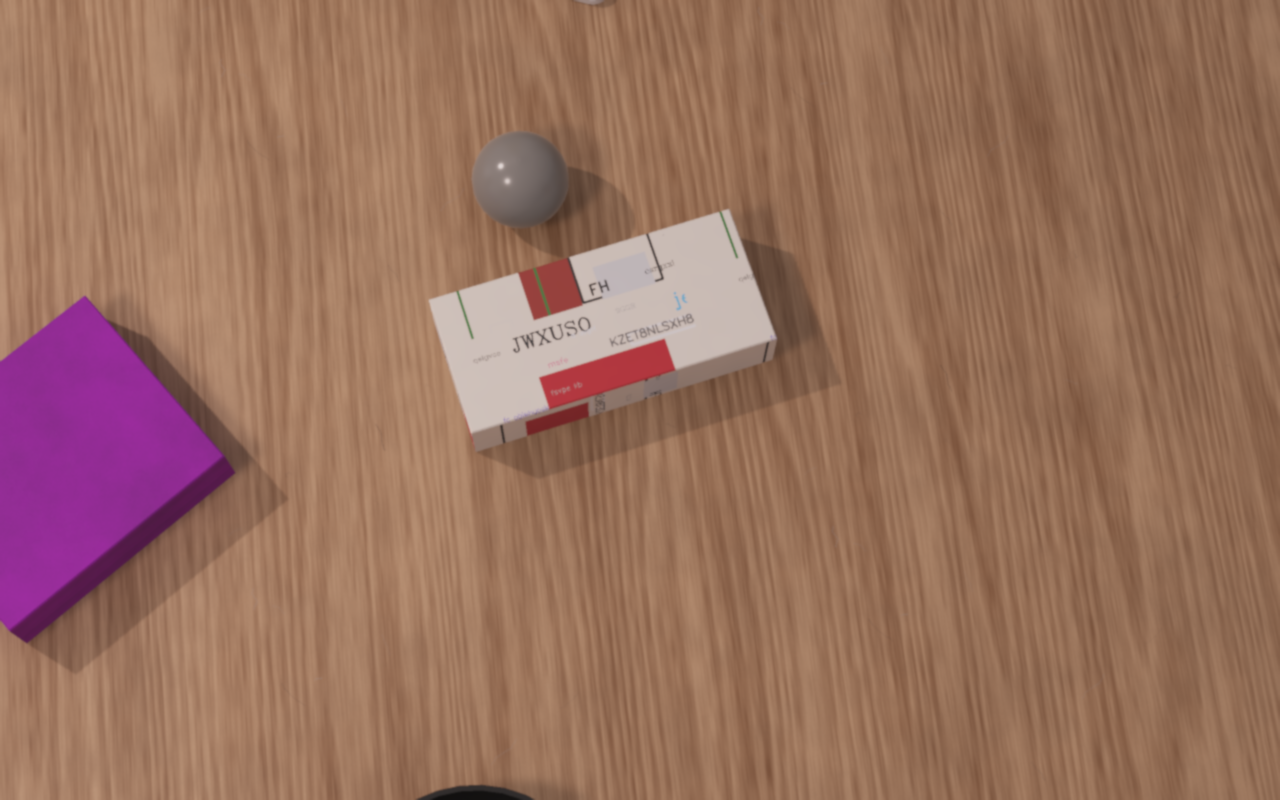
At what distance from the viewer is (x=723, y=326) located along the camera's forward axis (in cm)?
120.6

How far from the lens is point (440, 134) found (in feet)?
4.203

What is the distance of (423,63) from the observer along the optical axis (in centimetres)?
129.5

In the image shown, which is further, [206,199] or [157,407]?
[206,199]

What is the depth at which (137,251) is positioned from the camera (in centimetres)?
125.6

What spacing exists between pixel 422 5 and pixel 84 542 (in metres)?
0.390

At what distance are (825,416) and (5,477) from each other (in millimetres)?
463

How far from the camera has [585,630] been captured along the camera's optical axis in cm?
119.3

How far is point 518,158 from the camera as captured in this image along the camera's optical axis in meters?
1.215

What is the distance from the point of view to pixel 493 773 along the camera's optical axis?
1169mm

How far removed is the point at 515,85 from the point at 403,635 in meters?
0.343

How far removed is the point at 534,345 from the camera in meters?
1.201

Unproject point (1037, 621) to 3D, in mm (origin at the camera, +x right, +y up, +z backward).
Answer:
(224, -125, -1198)

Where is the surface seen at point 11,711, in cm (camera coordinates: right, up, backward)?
(-34.8, -17.2, -117.6)

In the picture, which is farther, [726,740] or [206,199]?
[206,199]

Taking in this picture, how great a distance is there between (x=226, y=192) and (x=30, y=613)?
0.278 metres
